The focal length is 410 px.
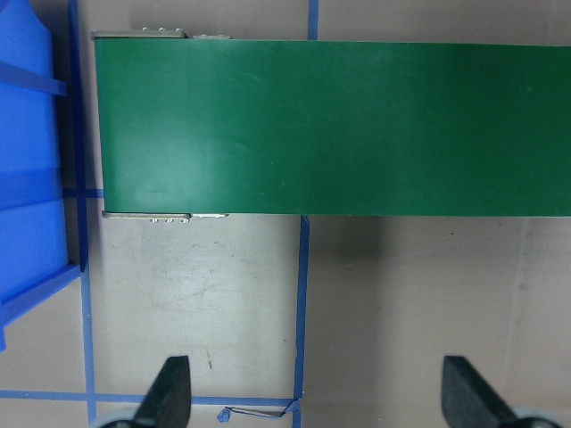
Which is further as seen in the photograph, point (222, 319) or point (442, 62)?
point (222, 319)

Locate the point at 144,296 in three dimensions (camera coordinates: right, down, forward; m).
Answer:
(-0.160, 0.090, 0.461)

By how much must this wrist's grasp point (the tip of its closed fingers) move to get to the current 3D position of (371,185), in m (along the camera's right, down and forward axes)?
(0.063, -0.085, 0.214)

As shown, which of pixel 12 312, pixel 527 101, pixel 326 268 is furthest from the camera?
pixel 326 268

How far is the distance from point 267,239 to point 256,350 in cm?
13.1

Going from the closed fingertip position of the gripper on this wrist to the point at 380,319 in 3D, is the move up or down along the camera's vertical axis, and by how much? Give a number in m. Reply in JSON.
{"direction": "down", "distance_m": 0.060}

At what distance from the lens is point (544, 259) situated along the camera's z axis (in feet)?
1.50

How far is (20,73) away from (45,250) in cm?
16.4

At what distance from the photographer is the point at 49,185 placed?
41.0 cm

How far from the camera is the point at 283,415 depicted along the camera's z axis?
48.4 cm

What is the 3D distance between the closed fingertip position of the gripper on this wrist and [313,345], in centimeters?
32.5

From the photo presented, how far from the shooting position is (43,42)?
1.284 ft

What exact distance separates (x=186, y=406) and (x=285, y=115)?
0.27 meters

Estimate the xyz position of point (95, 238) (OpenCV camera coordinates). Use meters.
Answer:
(-0.208, 0.025, 0.449)

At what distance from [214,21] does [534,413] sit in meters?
0.57

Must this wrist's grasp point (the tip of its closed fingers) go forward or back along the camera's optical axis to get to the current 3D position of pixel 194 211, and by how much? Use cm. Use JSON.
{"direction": "forward", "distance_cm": 21.5}

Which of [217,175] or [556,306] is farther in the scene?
[556,306]

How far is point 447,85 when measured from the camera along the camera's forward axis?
362 millimetres

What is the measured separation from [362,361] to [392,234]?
5.95 inches

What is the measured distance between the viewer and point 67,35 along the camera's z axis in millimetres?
414

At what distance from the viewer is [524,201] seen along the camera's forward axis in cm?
37.7

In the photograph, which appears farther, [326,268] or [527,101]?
[326,268]

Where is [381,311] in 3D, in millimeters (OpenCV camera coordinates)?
(105, 108, 466)

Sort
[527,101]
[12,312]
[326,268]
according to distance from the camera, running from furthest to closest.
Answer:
[326,268], [527,101], [12,312]

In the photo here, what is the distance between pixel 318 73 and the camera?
14.12 inches

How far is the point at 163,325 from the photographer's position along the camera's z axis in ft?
1.53

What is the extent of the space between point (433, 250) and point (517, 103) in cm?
17.0
